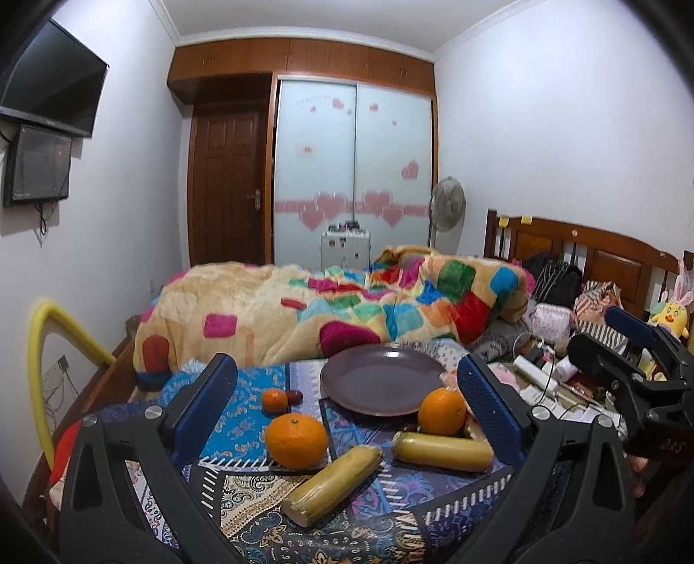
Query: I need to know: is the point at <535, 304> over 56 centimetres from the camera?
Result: yes
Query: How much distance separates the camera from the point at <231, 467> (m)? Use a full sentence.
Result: The distance between the lens and the point at <231, 467> is 0.216 metres.
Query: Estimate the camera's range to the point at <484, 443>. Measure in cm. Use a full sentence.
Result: The point at <484, 443> appears at a camera distance of 21.4 centimetres.
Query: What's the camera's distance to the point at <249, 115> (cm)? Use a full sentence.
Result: From where the picture was taken, the point at <249, 115> is about 229.6 centimetres away.
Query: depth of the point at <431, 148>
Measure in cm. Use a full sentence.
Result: From the lens, the point at <431, 148> is about 224.5 centimetres away.
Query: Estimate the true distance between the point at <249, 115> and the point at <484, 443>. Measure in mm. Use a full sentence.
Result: The point at <484, 443> lies at a distance from the point at <249, 115> of about 3069 millimetres.
